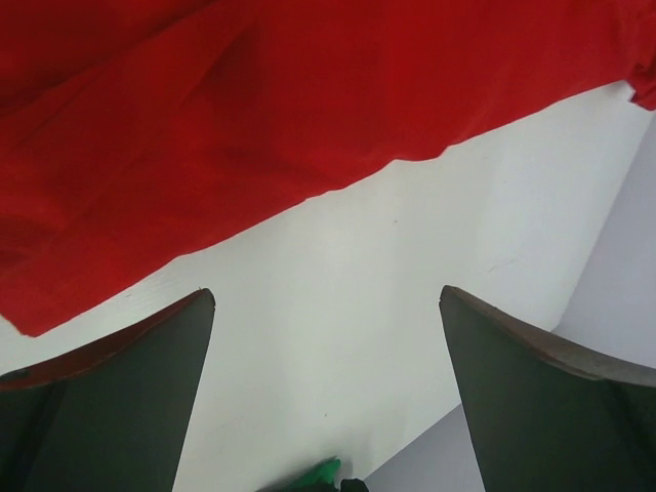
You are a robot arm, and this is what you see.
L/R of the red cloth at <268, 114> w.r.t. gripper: left
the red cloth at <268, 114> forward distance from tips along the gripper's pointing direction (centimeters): 9
